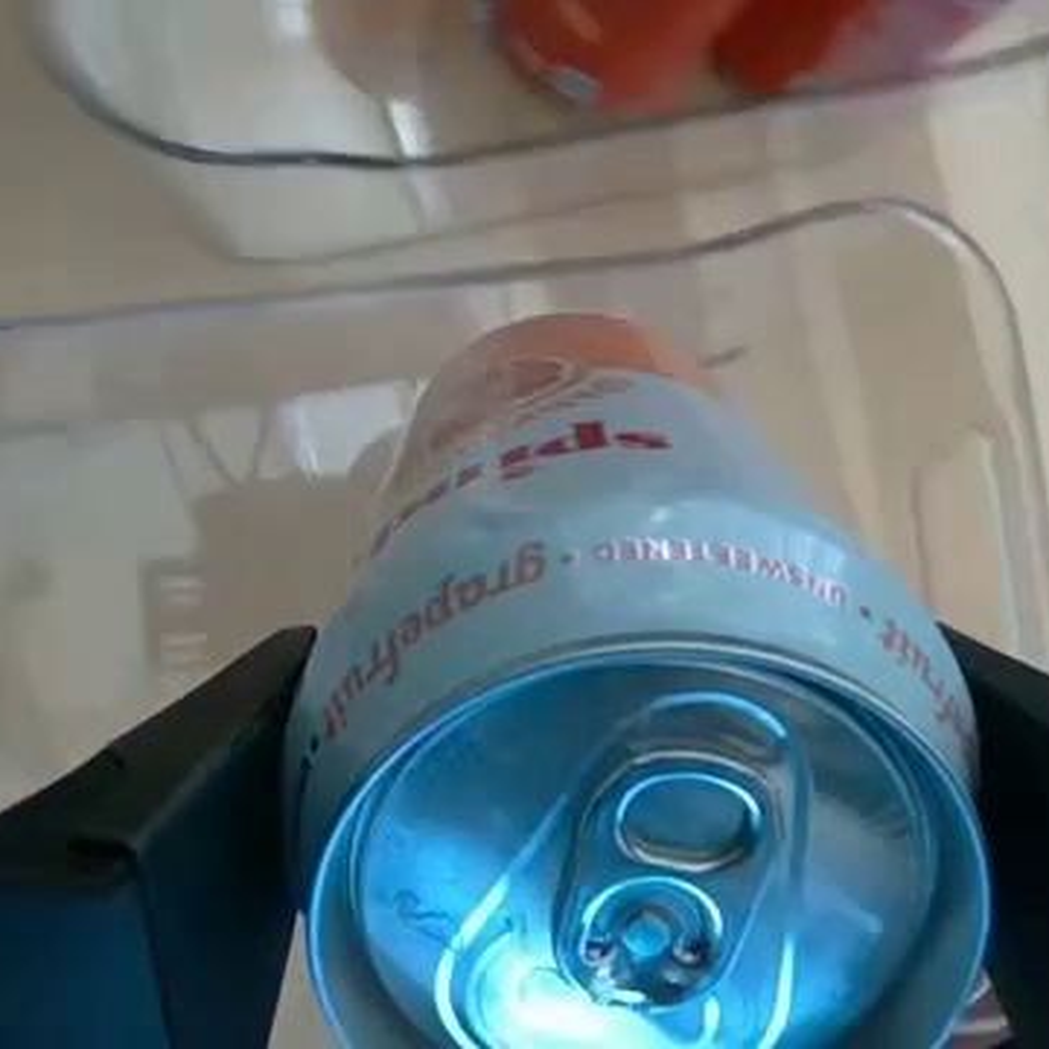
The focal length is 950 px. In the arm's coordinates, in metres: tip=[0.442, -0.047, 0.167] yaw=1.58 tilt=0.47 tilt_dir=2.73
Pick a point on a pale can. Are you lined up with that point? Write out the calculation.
Pale can: pixel (639, 846)
Where the gripper would land: (624, 687)
Offset right in the image ≈ -0.007 m
Offset up in the image ≈ -0.011 m
Image right, in the arm's axes = (cos(yaw), sin(yaw)) = (cos(1.58), sin(1.58)) = (-0.009, 1.000)
Image up, in the arm's axes = (-sin(yaw), cos(yaw)) = (-1.000, -0.009)
Move = offset right × image right + offset up × image up = -0.007 × (-0.009, 1.000) + (-0.011) × (-1.000, -0.009) = (0.011, -0.007) m
New position = tip + move = (0.442, -0.047) + (0.011, -0.007) = (0.453, -0.054) m
Length of the move = √(0.011² + (-0.007)²) = 0.013 m
Lined up (within 0.02 m)? 0.013 < 0.02, so yes
